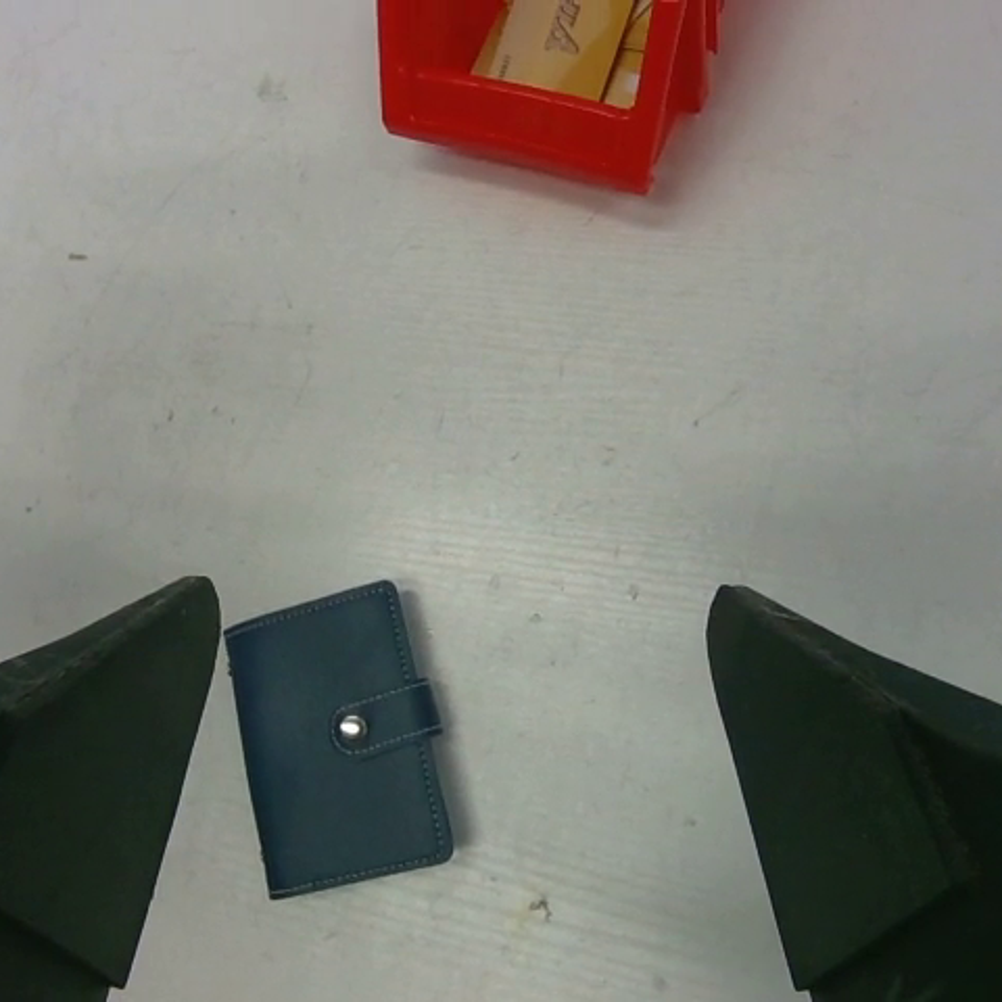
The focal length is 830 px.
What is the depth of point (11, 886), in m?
0.083
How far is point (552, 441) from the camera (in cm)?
32.5
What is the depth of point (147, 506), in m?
0.372
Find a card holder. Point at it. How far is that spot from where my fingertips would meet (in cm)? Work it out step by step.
Where the fingertips would meet: at (461, 602), depth ~ 14.9 cm
Card holder: at (341, 721), depth ~ 30.4 cm
Forward = object depth - fingertip depth = 30.4 - 14.9 = 15.5 cm
Right of the fingertips ~ -4.8 cm
Down from the fingertips ~ 6.4 cm
Distance = sqrt(forward**2 + right**2 + down**2) = sqrt(15.5**2 + (-4.8)**2 + 6.4**2) = 17.4 cm
